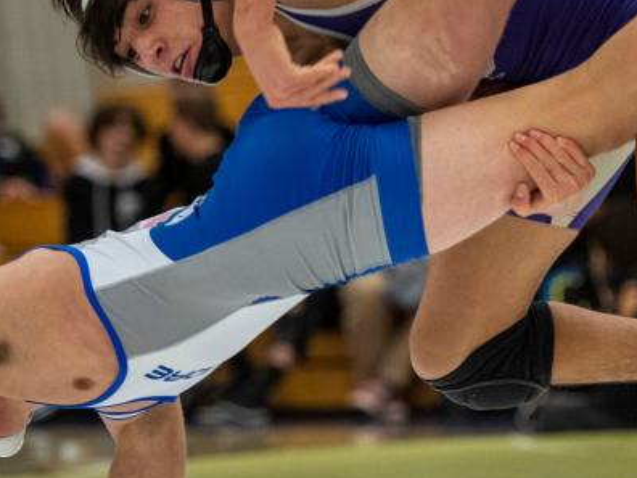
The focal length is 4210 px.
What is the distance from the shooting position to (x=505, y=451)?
14.0 metres

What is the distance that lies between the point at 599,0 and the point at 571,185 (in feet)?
2.31

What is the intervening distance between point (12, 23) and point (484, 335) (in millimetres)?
16524

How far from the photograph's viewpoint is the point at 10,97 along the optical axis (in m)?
23.2

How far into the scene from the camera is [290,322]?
1777cm

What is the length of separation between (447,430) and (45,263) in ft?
34.6

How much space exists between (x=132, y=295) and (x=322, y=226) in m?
0.28

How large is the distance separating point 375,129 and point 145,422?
25.7 inches

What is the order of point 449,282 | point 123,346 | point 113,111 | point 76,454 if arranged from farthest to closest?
point 113,111 > point 76,454 > point 449,282 > point 123,346

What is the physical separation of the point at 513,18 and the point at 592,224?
31.5ft

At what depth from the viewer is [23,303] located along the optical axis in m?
5.59

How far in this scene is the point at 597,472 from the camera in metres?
12.2

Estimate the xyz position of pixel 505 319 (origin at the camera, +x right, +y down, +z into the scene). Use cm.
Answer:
(31, 13, 687)

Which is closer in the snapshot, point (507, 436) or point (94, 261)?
point (94, 261)

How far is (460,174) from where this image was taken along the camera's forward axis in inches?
228

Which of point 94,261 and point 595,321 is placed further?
point 595,321

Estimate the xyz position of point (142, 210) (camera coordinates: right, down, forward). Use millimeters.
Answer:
(-760, -125, 18216)

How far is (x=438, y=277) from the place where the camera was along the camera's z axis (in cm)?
693

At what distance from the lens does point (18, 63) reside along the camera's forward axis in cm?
2333

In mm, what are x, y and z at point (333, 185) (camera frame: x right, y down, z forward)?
(21, -72, 5730)

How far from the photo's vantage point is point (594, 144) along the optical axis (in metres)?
5.95

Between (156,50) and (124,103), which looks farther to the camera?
(124,103)

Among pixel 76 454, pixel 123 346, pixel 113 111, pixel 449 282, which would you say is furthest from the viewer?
pixel 113 111
